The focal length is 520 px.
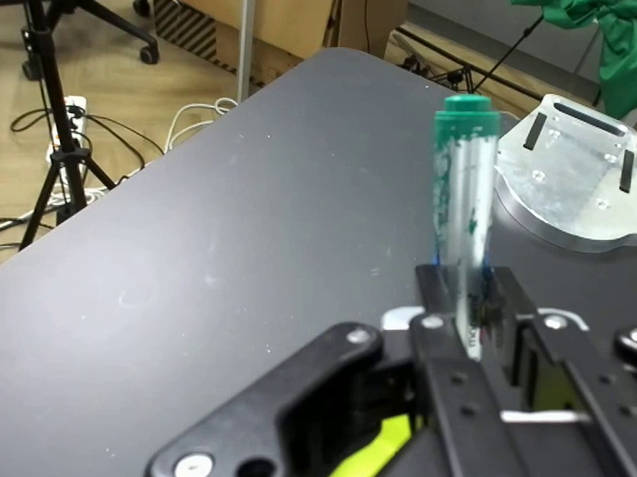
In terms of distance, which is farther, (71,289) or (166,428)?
(71,289)

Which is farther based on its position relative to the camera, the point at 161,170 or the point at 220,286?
the point at 161,170

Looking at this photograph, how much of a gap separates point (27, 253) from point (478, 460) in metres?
0.39

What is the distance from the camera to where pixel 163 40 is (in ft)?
6.00

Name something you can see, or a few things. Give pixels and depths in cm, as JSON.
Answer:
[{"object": "marker", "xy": [465, 217], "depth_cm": 15.2}]

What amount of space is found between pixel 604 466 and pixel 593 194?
0.52 metres

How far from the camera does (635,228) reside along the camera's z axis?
50.0cm

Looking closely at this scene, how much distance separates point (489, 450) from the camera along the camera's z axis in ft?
0.25

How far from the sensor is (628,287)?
1.519 feet

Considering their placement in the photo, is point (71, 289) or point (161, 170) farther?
point (161, 170)

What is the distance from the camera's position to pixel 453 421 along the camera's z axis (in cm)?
8.4

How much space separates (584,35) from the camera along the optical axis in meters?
2.12

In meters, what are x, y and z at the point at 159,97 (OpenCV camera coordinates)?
(-0.466, -0.419, 1.608)

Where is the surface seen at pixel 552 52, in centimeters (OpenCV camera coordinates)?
(103.3, -82.5, 222.1)

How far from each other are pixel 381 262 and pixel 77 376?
0.755 ft

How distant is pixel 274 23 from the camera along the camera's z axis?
1601mm

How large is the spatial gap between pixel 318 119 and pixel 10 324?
341 mm

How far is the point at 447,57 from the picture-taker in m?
2.27
